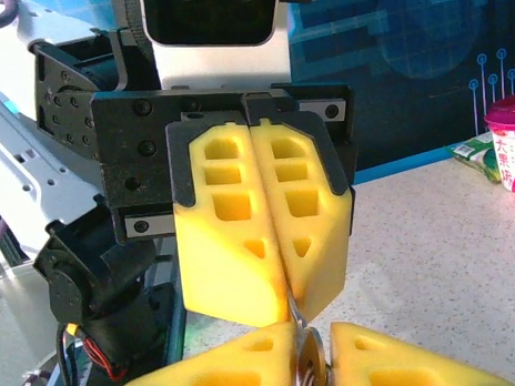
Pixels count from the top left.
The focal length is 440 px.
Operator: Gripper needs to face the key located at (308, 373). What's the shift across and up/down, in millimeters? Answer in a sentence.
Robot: To face the key located at (308, 373) head-on, the hand should translate 1 mm left and 1 mm down.
